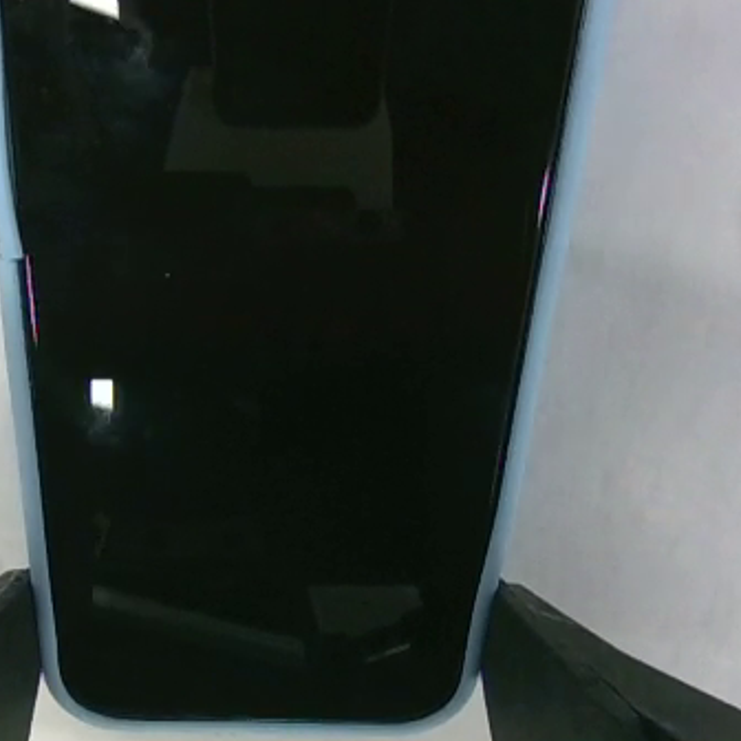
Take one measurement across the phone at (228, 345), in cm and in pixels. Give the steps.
Real size: about 7.5 cm
Edges: (7, 345), (543, 345)
Size in pixels = 543 - 7 = 536 px
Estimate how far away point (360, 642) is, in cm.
14.0
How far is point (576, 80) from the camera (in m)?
0.106
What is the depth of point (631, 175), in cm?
12.1
